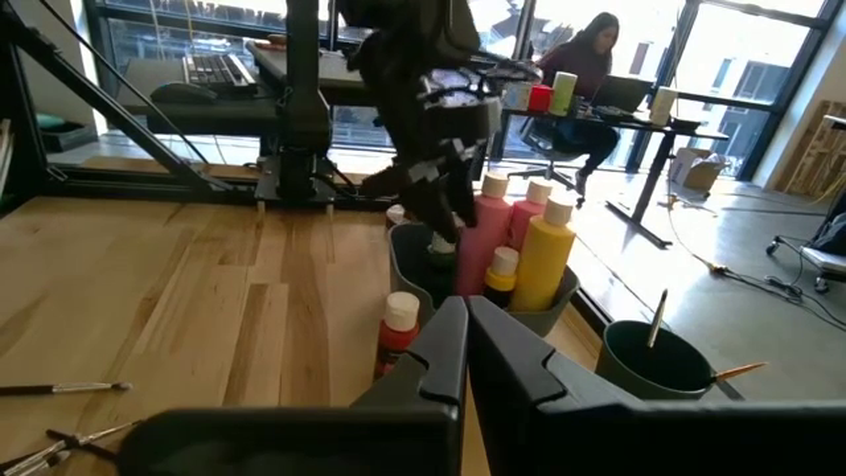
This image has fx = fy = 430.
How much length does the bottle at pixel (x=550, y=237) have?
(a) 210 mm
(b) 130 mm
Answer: (b)
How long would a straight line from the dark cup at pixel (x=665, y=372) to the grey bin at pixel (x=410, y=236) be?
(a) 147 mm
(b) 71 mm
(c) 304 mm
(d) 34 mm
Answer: (c)
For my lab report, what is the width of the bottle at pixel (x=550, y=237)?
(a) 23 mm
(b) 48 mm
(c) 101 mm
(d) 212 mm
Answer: (b)
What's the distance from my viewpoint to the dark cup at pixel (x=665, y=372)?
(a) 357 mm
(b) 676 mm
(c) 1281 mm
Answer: (a)
